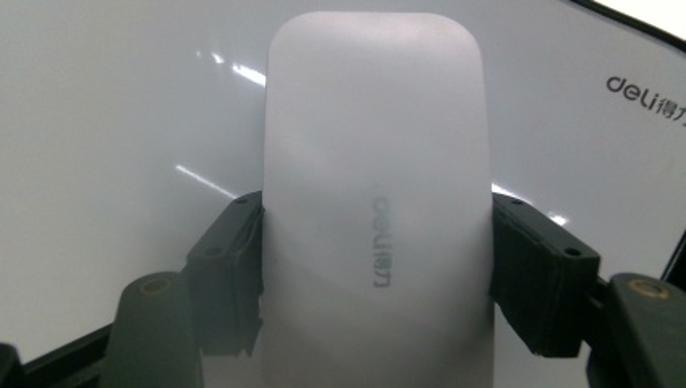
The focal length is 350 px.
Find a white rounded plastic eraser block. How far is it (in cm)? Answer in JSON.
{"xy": [377, 306], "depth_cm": 8.5}
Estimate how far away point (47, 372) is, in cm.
5.7
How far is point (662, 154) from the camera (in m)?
0.12
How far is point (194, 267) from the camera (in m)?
0.07
